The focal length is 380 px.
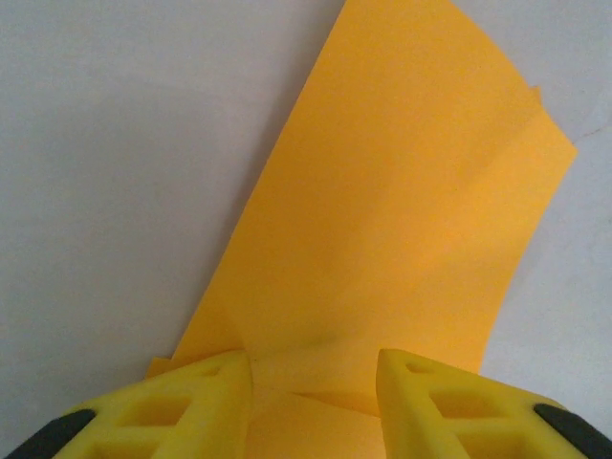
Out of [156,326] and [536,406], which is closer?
[536,406]

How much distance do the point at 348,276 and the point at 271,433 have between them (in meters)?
0.047

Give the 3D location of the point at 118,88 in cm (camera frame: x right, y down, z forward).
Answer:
(-3.7, -2.7, 7.3)

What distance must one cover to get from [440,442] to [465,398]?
0.019m

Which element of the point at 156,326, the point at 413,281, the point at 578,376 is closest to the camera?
the point at 156,326

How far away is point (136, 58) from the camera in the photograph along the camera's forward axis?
7.3 cm

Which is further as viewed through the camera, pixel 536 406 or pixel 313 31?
pixel 313 31

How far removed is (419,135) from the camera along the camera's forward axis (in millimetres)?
100

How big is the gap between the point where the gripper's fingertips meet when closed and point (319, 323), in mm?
11

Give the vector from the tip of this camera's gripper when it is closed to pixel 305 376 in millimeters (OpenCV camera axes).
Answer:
(-2, 4, 7)

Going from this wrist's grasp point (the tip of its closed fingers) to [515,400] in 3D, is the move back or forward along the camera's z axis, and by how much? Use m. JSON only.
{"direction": "back", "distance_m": 0.029}

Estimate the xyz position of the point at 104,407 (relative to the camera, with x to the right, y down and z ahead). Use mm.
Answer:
(-35, 31, 64)

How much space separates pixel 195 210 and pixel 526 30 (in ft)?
0.353

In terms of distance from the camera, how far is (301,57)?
85 mm

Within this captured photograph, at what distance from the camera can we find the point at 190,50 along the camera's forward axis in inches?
3.01

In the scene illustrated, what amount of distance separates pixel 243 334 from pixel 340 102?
0.060m

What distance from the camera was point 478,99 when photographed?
0.346 feet

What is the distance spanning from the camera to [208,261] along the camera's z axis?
8.6cm

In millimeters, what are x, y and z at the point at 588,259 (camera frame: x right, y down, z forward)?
(108, 12, 143)

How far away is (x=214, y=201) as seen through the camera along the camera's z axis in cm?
8.4

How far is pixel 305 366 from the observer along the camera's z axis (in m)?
0.100

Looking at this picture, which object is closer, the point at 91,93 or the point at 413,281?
the point at 91,93

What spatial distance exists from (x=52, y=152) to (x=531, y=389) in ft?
0.567

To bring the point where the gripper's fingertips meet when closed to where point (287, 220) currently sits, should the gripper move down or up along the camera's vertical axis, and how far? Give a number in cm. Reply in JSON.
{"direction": "up", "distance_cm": 3.7}

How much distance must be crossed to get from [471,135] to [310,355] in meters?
0.076

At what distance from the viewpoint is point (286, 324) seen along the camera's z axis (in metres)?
0.095

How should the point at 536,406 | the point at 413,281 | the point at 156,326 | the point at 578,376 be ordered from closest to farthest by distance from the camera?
the point at 536,406 → the point at 156,326 → the point at 413,281 → the point at 578,376
